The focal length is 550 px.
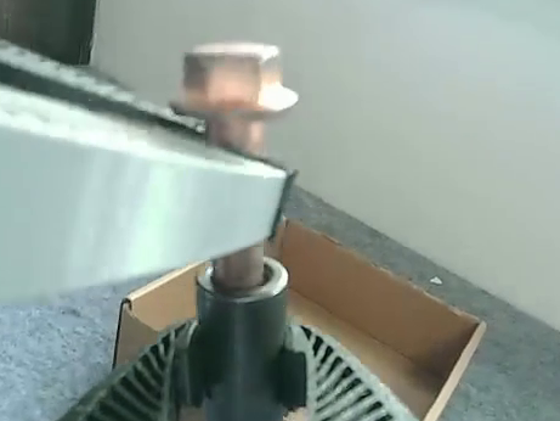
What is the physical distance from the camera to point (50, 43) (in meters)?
0.703

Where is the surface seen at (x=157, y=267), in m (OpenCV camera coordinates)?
(-0.016, 0.007, 0.071)

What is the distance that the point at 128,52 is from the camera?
692 mm

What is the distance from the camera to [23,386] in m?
0.270

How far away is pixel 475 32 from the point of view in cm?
43.0

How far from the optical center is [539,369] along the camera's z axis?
0.394 metres

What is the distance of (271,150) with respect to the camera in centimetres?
58.5

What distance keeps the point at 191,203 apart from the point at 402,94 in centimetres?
43.3

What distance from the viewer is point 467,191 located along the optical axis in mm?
463

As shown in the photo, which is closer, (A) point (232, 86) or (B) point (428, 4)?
(A) point (232, 86)

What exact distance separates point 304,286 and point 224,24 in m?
0.326

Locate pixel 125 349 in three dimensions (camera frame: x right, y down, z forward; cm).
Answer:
(-7.7, 7.0, 27.3)

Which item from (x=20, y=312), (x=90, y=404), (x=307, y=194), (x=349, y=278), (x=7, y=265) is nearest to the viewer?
(x=7, y=265)

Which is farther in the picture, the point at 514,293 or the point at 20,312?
the point at 514,293

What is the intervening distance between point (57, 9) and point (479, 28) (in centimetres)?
51.2

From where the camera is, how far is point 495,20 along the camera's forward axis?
41.9 centimetres

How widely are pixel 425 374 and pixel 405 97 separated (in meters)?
0.239

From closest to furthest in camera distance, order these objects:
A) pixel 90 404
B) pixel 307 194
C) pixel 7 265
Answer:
pixel 7 265
pixel 90 404
pixel 307 194

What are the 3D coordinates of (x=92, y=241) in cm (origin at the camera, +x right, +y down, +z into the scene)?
(-2.1, 0.4, 6.2)

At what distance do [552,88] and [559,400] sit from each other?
0.725ft

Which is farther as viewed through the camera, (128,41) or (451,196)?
(128,41)

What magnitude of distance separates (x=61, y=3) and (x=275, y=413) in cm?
70.0

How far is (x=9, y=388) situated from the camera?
26.6 cm
